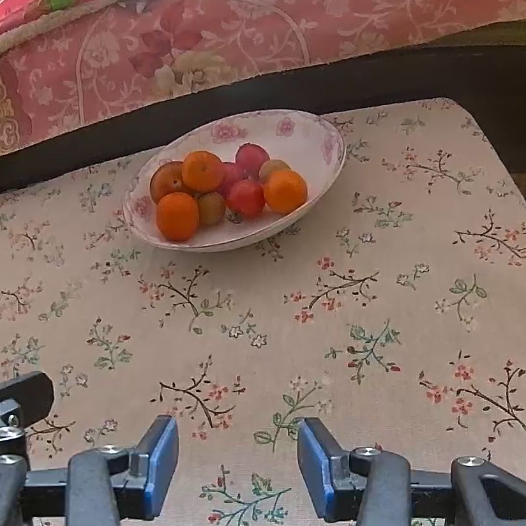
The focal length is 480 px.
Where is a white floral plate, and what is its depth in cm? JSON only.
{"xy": [297, 138], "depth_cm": 38.7}
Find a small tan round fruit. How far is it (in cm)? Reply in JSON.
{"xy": [212, 203], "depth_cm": 34.7}
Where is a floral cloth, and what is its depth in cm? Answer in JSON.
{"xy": [417, 316], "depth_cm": 26.0}
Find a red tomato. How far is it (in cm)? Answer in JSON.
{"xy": [247, 192], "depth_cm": 33.5}
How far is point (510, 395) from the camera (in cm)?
21.1
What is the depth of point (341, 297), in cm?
28.7
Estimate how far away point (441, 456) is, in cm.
20.6
